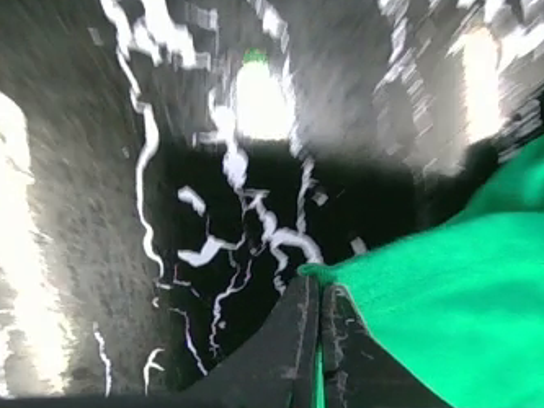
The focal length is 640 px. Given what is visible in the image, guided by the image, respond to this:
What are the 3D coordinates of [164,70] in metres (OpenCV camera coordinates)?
(-0.036, -0.045, 0.219)

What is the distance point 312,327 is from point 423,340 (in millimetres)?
140

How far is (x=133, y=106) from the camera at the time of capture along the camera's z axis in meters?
0.22

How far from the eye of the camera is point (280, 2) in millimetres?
221

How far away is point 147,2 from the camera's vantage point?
21.2 cm

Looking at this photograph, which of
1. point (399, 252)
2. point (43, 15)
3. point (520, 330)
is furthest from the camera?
point (520, 330)

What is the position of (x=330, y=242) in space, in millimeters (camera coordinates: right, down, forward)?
(23, 15, 249)

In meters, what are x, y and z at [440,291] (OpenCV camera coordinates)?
(0.063, 0.033, 0.234)

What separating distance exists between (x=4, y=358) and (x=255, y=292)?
0.09m

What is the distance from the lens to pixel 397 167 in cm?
24.7

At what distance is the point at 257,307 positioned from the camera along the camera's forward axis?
9.84 inches

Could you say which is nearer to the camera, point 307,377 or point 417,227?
point 307,377

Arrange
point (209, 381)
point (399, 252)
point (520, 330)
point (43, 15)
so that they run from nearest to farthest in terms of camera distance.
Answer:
point (209, 381), point (43, 15), point (399, 252), point (520, 330)

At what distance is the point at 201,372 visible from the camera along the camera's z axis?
0.827 feet

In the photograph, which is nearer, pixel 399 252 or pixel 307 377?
pixel 307 377

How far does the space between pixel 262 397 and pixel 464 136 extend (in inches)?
7.57

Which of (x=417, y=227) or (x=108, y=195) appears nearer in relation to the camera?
(x=108, y=195)

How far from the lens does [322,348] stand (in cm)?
10.3

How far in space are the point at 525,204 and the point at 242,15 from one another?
0.13m

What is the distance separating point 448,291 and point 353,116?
0.245 ft

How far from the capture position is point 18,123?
0.21 meters

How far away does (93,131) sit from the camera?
0.719 feet

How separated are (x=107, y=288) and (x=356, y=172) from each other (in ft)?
0.33
